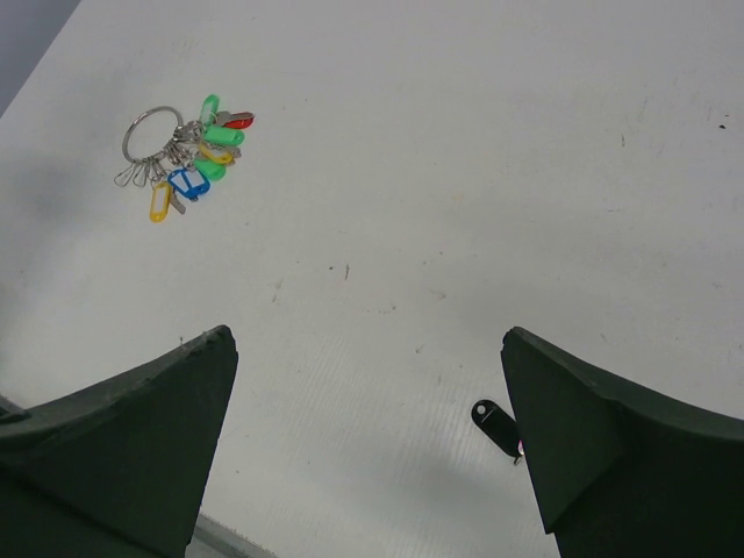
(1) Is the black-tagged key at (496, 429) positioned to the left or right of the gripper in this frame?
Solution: Pretty sure it's right.
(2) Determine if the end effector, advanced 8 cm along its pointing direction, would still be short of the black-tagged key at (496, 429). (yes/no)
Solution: no
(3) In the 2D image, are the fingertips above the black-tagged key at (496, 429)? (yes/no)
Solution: Yes.
